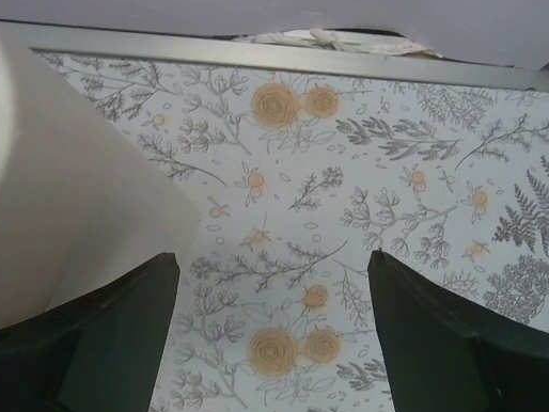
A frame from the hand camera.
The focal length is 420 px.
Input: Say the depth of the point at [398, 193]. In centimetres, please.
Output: Approximately 35.6cm.
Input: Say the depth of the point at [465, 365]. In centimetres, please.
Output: Approximately 7.5cm.
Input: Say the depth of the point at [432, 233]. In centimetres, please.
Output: Approximately 35.5cm.
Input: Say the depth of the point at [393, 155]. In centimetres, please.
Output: Approximately 35.9cm.
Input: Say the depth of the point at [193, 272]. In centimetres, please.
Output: Approximately 33.5cm.
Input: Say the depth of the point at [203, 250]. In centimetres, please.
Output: Approximately 33.8cm.
